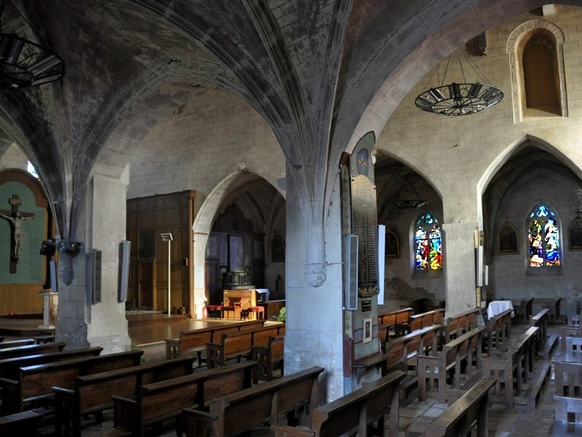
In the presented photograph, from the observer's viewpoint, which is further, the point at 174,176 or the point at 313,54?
the point at 174,176

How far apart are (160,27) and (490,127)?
355 inches

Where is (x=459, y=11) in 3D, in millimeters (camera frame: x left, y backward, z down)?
(-1760, -5463, -2163)

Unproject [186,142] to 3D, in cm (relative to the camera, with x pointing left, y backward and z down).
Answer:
(339, -1721, -246)

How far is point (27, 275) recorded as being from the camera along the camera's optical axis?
15452 mm

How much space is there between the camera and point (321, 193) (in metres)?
6.23

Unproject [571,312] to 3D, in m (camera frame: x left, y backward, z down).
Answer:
(-9.49, -17.53, 3.17)

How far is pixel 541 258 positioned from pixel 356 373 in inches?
583

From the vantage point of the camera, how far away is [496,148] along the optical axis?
1298cm

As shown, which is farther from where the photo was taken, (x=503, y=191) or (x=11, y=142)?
(x=503, y=191)

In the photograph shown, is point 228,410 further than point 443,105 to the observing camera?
No

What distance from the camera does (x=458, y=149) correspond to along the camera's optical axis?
1344 centimetres

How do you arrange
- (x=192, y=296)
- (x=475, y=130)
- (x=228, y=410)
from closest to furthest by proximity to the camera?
(x=228, y=410), (x=475, y=130), (x=192, y=296)

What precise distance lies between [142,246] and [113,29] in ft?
36.1

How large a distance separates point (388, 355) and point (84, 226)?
5366 millimetres

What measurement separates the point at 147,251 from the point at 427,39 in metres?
13.7

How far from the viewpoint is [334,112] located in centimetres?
627

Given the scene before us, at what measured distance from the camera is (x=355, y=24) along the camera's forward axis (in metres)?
5.86

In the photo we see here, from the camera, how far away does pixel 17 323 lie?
13028mm

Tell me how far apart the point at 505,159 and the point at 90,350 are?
1099 cm

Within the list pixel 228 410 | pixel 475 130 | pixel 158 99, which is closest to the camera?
pixel 228 410

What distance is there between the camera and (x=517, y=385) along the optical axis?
6.37 meters

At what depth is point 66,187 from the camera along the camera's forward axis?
8925mm
